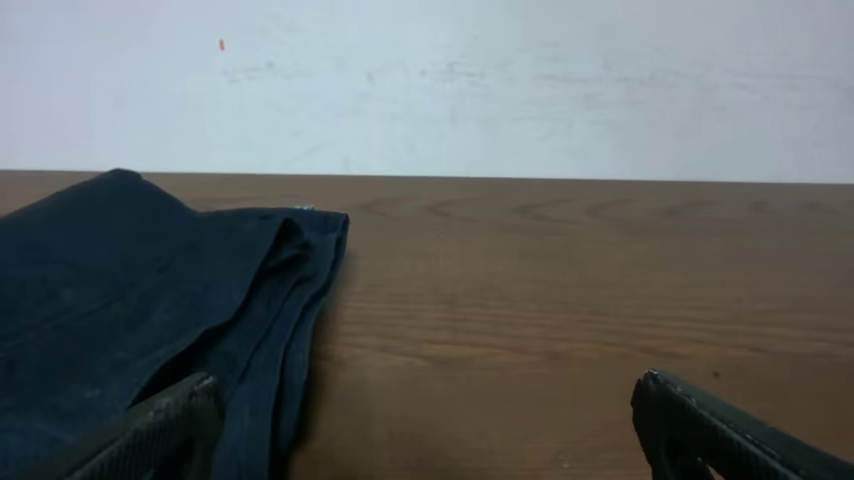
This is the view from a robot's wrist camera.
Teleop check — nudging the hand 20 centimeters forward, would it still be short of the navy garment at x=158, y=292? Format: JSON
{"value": false}
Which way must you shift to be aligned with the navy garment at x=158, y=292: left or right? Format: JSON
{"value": "left"}
